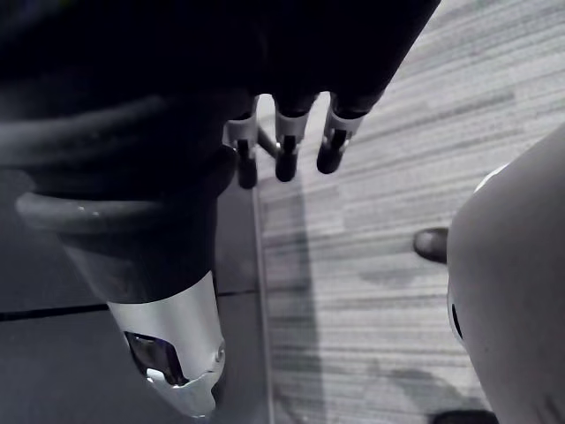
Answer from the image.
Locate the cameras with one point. cameras not found
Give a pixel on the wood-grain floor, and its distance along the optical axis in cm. (424,132), 58.9 cm
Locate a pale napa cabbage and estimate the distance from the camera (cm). can't see any pale napa cabbage
